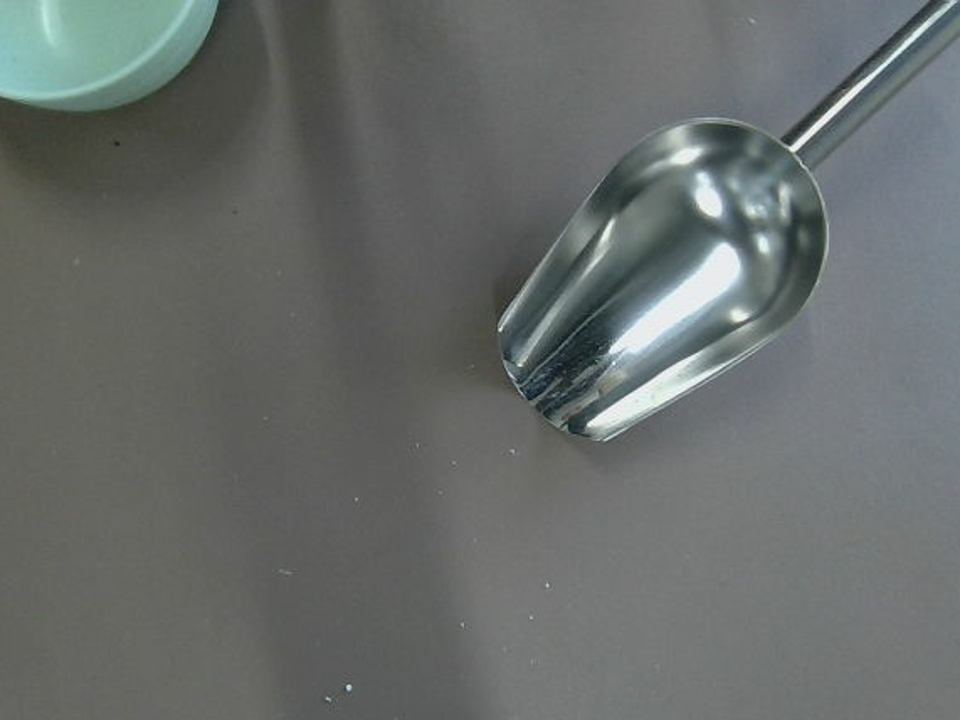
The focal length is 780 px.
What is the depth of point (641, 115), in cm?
35.5
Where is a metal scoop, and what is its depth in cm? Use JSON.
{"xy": [695, 251], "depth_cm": 32.9}
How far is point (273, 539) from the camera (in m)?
0.357
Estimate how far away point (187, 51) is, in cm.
32.9
